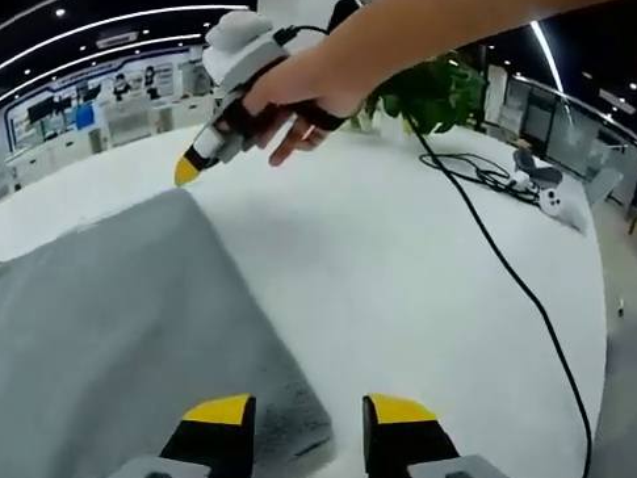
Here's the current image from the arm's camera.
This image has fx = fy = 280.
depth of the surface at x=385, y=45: 0.156 m
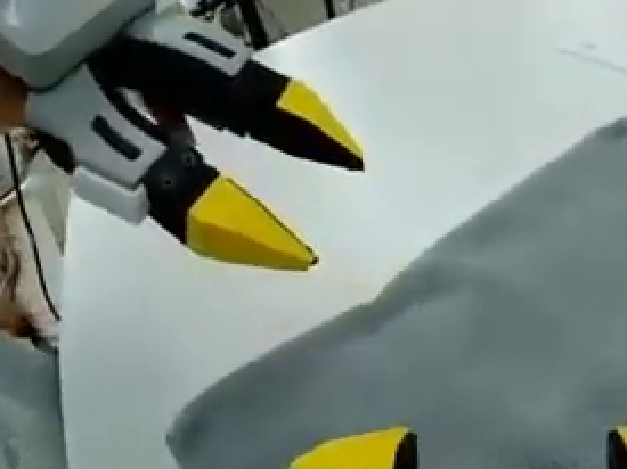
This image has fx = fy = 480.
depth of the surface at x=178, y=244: 0.406 m
